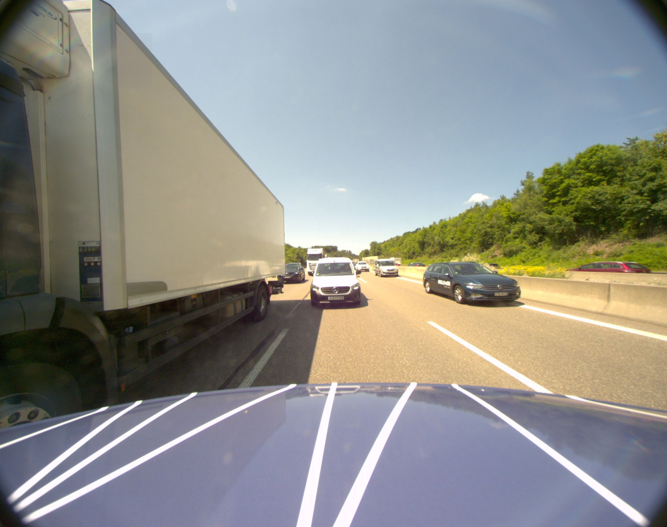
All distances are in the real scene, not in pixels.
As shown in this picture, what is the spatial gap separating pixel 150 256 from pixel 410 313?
6745 mm

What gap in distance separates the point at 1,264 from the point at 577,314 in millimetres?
10209

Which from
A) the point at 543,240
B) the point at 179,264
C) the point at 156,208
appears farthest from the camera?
the point at 543,240

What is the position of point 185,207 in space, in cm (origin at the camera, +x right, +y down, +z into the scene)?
(-204, -80, 319)

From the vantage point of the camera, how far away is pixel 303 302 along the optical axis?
1009cm

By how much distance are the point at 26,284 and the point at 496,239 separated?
6743 cm

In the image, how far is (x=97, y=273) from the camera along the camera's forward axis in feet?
6.63

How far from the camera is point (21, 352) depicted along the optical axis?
152cm

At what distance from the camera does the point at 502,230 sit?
47.8 meters

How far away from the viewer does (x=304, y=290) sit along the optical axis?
14.5 metres

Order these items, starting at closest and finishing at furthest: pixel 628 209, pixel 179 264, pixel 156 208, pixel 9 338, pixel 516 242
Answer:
pixel 9 338 < pixel 156 208 < pixel 179 264 < pixel 628 209 < pixel 516 242

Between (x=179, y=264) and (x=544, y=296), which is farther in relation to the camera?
(x=544, y=296)

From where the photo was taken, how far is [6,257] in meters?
1.53

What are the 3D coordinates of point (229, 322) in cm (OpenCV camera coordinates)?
(-210, 112, 467)

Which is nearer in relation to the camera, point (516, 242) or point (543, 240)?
point (543, 240)

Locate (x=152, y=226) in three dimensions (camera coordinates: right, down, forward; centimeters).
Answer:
(-202, -44, 261)

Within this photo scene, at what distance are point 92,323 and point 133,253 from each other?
2.31ft

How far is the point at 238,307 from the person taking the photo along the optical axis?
5004mm

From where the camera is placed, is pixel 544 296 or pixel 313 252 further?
pixel 313 252

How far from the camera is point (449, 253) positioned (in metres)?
72.9

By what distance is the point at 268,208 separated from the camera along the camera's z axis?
7370mm

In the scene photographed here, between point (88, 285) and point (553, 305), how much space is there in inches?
406

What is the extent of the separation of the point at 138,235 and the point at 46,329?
3.48 ft
